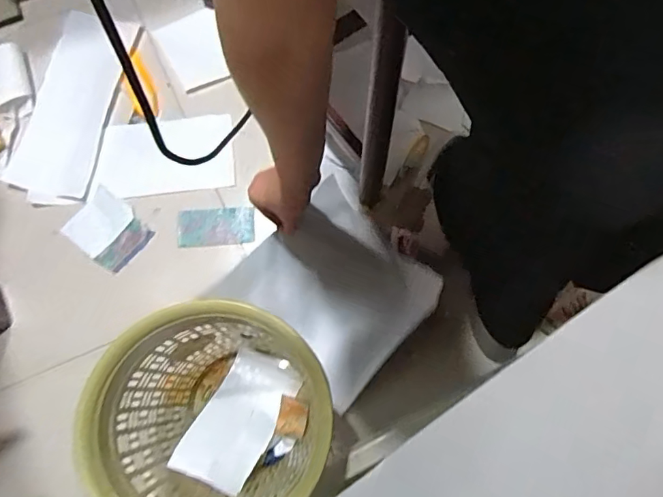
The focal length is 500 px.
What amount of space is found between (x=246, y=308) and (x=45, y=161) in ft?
1.793

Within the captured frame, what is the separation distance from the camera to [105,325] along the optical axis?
82.8 centimetres

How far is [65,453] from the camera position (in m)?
0.800

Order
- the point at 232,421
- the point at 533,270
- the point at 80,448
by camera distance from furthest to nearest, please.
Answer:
the point at 232,421, the point at 533,270, the point at 80,448

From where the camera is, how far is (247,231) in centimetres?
86.5

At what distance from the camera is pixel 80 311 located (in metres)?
0.838

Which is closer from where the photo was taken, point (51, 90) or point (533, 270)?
point (533, 270)

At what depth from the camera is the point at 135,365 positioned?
599 mm

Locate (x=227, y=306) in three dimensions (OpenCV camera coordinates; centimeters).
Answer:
(-11.3, 6.5, 57.1)

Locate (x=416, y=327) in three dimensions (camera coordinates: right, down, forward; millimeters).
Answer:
(132, 123, 754)

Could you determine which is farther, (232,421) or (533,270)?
(232,421)

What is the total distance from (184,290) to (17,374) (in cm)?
26.3

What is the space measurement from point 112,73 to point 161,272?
397 mm

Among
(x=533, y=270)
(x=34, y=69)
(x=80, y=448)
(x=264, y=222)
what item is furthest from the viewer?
(x=34, y=69)

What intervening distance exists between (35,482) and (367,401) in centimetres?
50.7

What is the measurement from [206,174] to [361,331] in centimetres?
37.0

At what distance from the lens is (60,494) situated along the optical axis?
0.797 meters

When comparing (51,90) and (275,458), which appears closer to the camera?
(275,458)

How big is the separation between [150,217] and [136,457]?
0.398 m

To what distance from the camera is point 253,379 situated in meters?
0.792

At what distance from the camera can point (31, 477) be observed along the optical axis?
31.02 inches

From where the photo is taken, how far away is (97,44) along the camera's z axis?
3.216ft

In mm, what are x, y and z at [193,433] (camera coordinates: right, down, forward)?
(-185, 254, 701)
